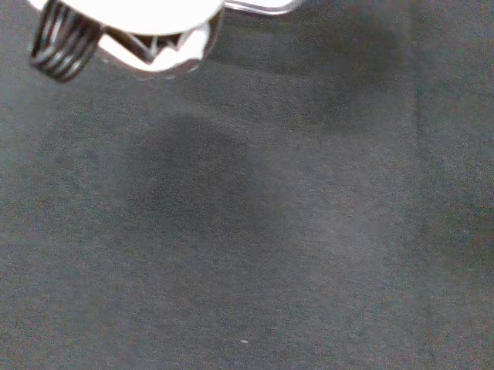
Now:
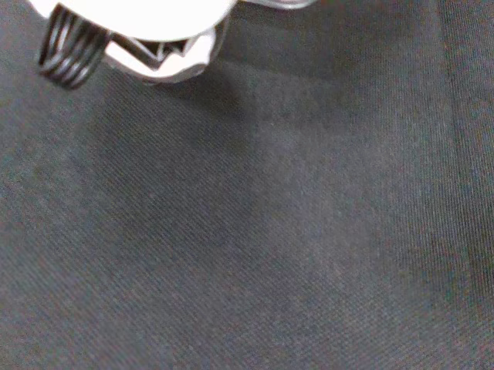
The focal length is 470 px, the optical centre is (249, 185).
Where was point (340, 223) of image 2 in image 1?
[314, 199]
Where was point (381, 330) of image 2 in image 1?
[347, 286]
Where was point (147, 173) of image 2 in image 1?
[149, 160]
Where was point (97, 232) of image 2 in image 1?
[108, 209]
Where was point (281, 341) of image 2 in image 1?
[260, 295]
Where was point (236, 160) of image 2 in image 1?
[225, 148]
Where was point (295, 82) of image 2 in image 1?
[278, 80]
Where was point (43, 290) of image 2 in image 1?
[64, 255]
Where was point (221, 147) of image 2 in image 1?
[212, 138]
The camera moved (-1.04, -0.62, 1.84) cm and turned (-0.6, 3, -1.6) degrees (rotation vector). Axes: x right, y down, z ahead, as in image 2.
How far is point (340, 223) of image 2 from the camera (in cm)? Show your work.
Match in image 1: (314, 199)
Lens distortion: small
With the camera's turn undone = (314, 199) rotated by (0.6, -3, 1.6) degrees = (289, 195)
Parallax in x = 289 - 340 = -51 px
Pixels from centre = 289 - 249 = 40 px
Depth = (focal length × move right - pixels from centre × move ahead) / parallax = (470 × (-1.04) - 40 × 1.84) / (-51) = (-488.8 - 73.6) / (-51) = -562.4 / (-51) = 11.0 cm
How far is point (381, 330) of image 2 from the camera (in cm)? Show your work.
Match in image 1: (347, 286)
Lens distortion: small
With the camera's turn undone = (347, 286) rotated by (0.6, -3, 1.6) degrees = (319, 282)
Parallax in x = 319 - 381 = -62 px
Pixels from centre = 319 - 249 = 70 px
Depth = (focal length × move right - pixels from centre × move ahead) / parallax = (470 × (-1.04) - 70 × 1.84) / (-62) = (-488.8 - 128.8) / (-62) = -617.6 / (-62) = 10.0 cm
